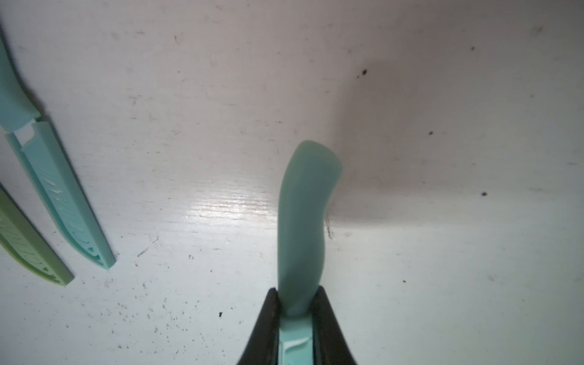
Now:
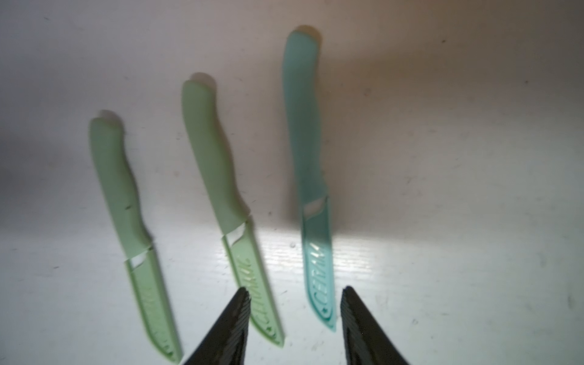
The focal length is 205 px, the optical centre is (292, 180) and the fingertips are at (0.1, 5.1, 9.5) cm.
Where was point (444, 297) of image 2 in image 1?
[211, 232]
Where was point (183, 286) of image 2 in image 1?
out of view
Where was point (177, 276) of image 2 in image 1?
out of view
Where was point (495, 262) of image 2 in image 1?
[251, 194]
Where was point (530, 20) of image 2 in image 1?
out of view
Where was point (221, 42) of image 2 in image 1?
out of view
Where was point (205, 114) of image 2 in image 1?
out of view
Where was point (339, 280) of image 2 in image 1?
[102, 219]
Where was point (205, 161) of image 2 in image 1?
out of view
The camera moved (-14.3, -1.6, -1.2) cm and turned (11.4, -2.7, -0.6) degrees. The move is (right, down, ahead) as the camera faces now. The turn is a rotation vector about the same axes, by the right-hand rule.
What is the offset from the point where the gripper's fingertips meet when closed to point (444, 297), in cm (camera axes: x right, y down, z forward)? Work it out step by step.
Match in image 1: (211, 232)
Lens distortion: small
With the camera's turn undone = (211, 232) rotated by (-11.4, 2.7, 0.6) degrees = (216, 276)
Disparity in x = 216 - 444 = -228 px
Pixels from centre = 216 - 292 = -76 px
Depth = (focal length × move right - pixels from centre × move ahead) / disparity = (205 × (-14.3) - (-76) × (-1.2)) / (-228) = (-2931.5 - 91.2) / (-228) = -3022.7 / (-228) = 13.3 cm
Right of the camera ≈ 9.9 cm
Down from the camera ≈ 7.1 cm
Offset = (right, down, depth) - fingertips = (9.9, 7.1, 13.3) - (0.1, 5.1, 9.5) = (9.8, 2.0, 3.8) cm
Between the fingers? no
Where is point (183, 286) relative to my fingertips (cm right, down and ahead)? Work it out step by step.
Match in image 1: out of view, so can't triangulate
Estimated depth ≈ 14.8 cm
Right of the camera ≈ -7.9 cm
Down from the camera ≈ 7.2 cm
Offset = (right, down, depth) - fingertips = (-7.9, 7.2, 14.8) - (0.1, 5.1, 9.5) = (-8.0, 2.1, 5.3) cm
Between the fingers? no
